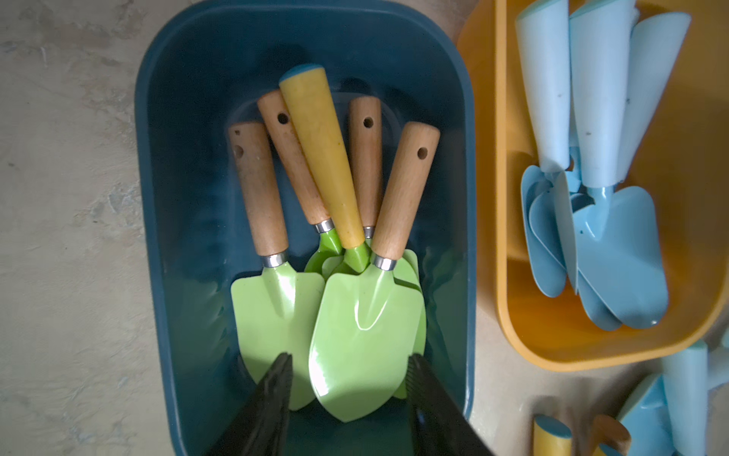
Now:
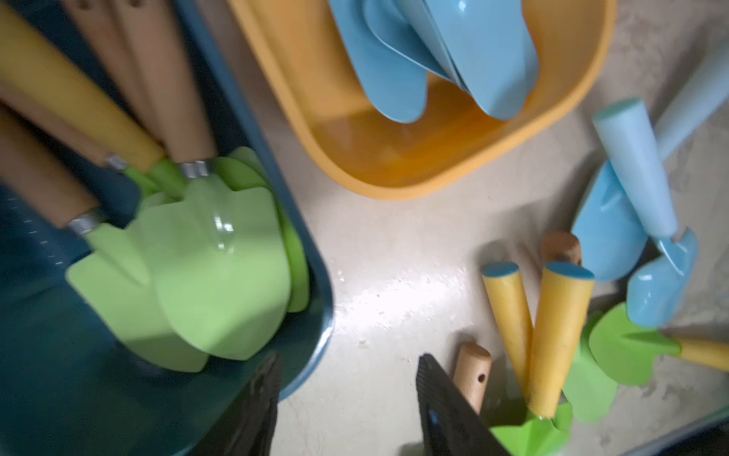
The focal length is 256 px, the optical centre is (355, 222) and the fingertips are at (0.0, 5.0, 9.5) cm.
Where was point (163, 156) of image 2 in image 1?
[363, 241]
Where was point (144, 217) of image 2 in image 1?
[330, 280]
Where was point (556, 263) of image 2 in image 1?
[608, 448]
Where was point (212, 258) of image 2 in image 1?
[357, 330]
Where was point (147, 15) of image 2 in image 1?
[421, 164]
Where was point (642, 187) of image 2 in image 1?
[686, 410]
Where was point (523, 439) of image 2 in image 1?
out of view
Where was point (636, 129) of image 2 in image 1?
[695, 364]
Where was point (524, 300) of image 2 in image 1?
out of view
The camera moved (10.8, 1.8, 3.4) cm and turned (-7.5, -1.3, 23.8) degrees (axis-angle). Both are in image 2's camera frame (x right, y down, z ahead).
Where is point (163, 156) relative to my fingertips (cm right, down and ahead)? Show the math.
Match in image 1: (363, 241)
Lens distortion: small
Corrected for the turn = (363, 241) rotated by (7.5, 1.3, -23.8) degrees = (369, 202)
Disparity in x = 369 - 163 = 206 px
Pixels from centre = 369 - 355 = 14 px
Depth = (focal length * move right - pixels from centre * move ahead) / disparity = (256 * 10.8 - 14 * 3.4) / 206 = (2764.8 - 47.6) / 206 = 2717.2 / 206 = 13.2 cm
Right of the camera ~ -9.9 cm
Down from the camera ~ -3.2 cm
Offset = (right, down, depth) - fingertips = (-9.9, -3.2, 13.2) - (0.0, 5.0, 9.5) = (-9.9, -8.2, 3.7) cm
Would closing now pinch that exact spot? no
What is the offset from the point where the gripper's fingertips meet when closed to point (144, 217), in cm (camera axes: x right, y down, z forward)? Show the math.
Match in image 1: (330, 280)
Lens distortion: small
Corrected for the turn = (330, 280) rotated by (7.5, 1.3, -23.8) degrees = (354, 250)
Disparity in x = 354 - 144 = 210 px
Pixels from centre = 354 - 355 = -1 px
Depth = (focal length * move right - pixels from centre * move ahead) / disparity = (256 * 10.8 - (-1) * 3.4) / 210 = (2764.8 - (-3.4)) / 210 = 2768.2 / 210 = 13.2 cm
Right of the camera = (x - centre x) * depth / focal length = (144 - 355) * 13.2 / 256 = -10.9 cm
Down from the camera = (y - centre y) * depth / focal length = (217 - 222) * 13.2 / 256 = -0.3 cm
Offset = (right, down, depth) - fingertips = (-10.9, -0.3, 13.2) - (0.0, 5.0, 9.5) = (-10.9, -5.3, 3.7) cm
Would closing now pinch that exact spot? no
